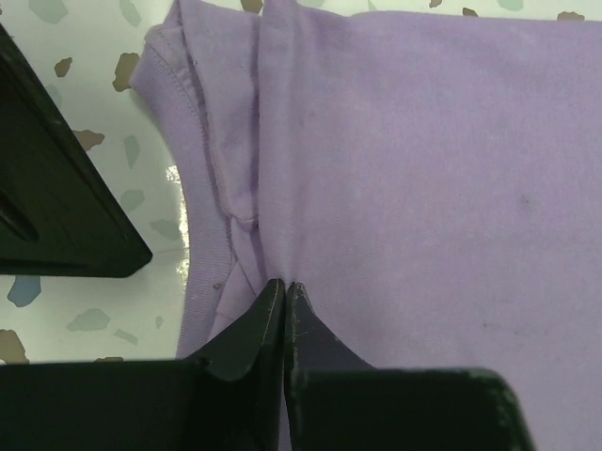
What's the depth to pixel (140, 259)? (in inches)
Approx. 5 inches.
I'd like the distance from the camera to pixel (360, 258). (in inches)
Approx. 6 inches.
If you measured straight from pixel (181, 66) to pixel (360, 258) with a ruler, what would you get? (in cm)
Approx. 12 centimeters.
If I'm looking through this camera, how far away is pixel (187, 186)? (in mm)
Approx. 166 millimeters.
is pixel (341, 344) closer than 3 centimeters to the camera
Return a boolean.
False
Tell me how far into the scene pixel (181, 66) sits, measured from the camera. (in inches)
Approx. 6 inches.
